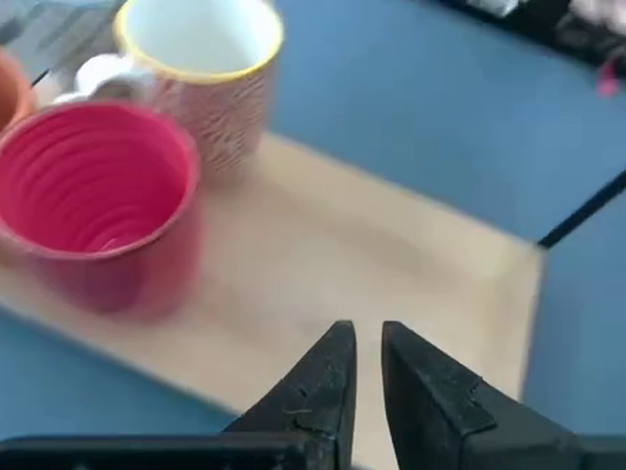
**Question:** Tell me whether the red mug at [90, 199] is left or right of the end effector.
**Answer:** Left

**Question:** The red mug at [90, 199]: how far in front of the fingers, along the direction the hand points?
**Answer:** Roughly 136 millimetres

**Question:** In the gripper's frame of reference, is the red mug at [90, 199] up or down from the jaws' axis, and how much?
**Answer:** Up 4 millimetres

